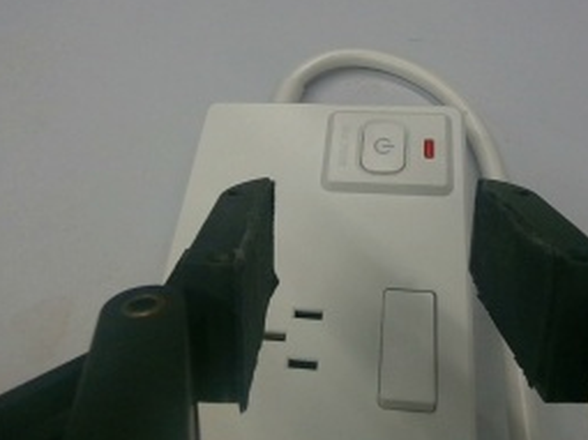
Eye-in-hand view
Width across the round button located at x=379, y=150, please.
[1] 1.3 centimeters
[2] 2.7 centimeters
1
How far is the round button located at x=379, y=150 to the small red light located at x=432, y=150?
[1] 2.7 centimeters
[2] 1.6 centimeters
2
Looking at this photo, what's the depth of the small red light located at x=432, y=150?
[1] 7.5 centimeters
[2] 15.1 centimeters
2
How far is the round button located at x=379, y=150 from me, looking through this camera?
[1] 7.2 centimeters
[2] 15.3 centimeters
2
